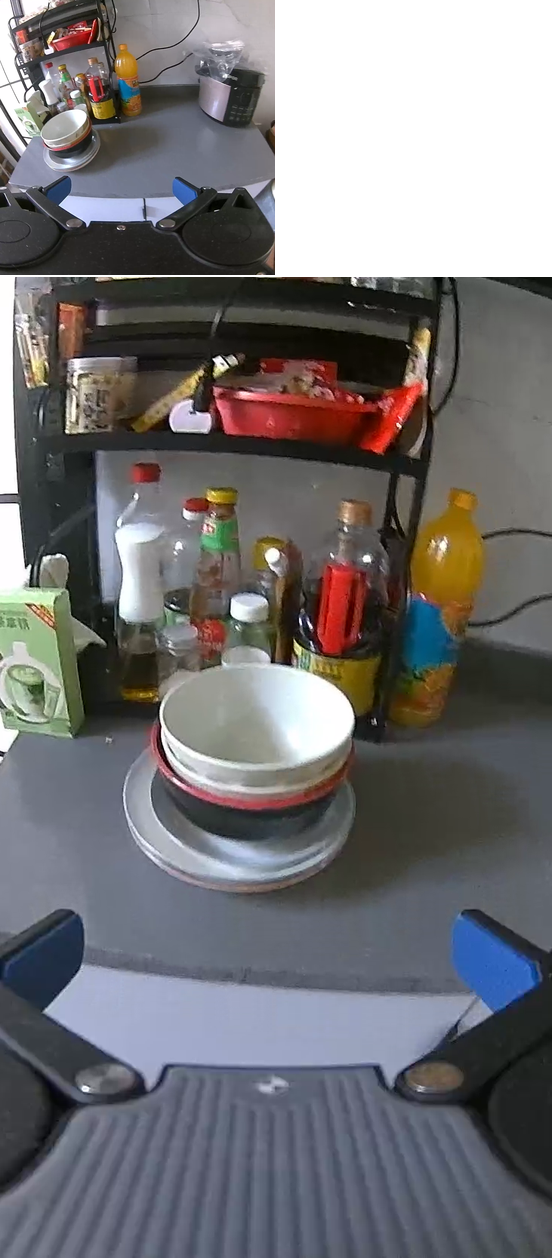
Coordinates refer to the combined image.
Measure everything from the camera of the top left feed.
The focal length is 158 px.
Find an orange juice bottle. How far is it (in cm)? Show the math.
Pixel: (128, 84)
Edge pixels: (117, 81), (138, 78)
Apparent size = √((138 - 117)² + (81 - 78)²) = 21 px
True size ≈ 7.4 cm
Depth = focal length · true size / apparent size = 158 · 7.4 / 21 = 55.7 cm
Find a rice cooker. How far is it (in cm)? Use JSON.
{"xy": [231, 97], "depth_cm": 42.0}
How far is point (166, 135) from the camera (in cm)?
54.5
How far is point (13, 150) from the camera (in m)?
1.23
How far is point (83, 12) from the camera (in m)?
0.47
